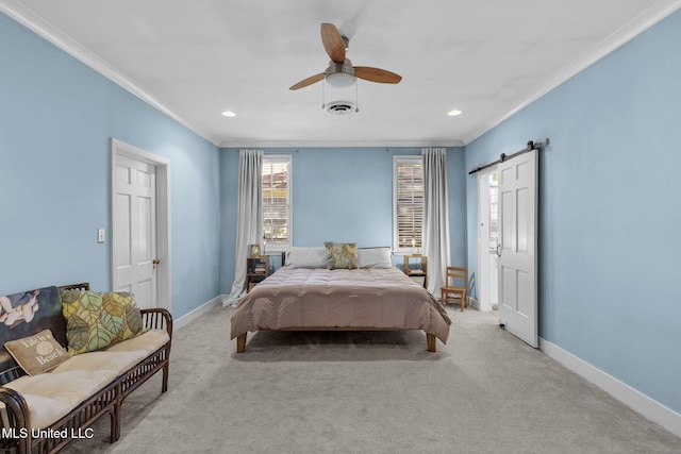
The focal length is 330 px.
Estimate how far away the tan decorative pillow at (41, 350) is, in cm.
197.8
